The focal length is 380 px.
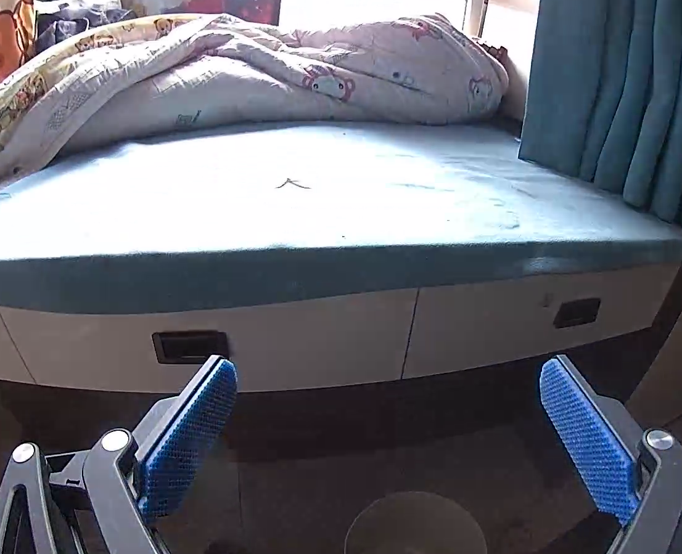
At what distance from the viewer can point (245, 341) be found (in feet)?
1.150

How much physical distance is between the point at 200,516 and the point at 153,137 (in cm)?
83.8

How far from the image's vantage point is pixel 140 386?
1.174ft

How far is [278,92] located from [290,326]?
0.509 m

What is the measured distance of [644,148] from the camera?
1.347ft

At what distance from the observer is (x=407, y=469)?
90.4 cm

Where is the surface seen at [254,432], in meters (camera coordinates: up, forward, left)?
(-0.378, 0.857, 0.217)

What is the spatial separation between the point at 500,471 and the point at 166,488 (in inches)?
41.27

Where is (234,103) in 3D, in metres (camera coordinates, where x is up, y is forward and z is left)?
(0.315, 0.632, 0.206)

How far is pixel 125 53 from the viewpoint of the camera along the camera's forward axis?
50.5cm

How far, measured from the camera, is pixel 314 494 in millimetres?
840

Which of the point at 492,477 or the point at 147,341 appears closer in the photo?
the point at 147,341

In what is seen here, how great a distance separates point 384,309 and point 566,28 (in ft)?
1.769

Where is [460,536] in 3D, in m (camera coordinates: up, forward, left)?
(-0.494, 0.568, -0.206)

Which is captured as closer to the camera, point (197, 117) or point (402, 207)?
point (402, 207)

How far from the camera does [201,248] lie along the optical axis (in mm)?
279

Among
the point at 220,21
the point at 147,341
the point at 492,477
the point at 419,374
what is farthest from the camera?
the point at 492,477

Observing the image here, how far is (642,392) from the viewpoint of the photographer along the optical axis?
2.033 ft

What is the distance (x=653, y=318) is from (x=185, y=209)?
69.6 cm

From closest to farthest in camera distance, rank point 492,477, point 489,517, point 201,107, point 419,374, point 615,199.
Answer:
point 419,374
point 615,199
point 201,107
point 489,517
point 492,477

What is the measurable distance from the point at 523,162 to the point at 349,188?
36.3cm

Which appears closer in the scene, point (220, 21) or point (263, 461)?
point (220, 21)

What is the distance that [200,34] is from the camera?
610 mm
